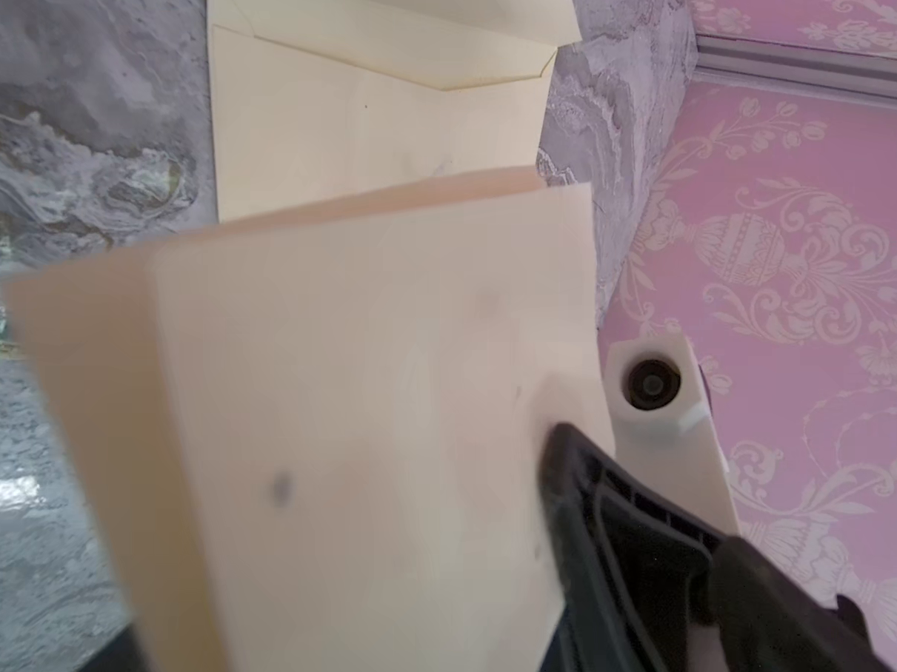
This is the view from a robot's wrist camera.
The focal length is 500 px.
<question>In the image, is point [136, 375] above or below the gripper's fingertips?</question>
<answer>Above.</answer>
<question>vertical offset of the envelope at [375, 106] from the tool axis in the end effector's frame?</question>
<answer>5.5 centimetres up.</answer>
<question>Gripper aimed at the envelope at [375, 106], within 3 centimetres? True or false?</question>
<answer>False.</answer>
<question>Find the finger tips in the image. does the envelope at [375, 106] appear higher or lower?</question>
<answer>Higher.</answer>
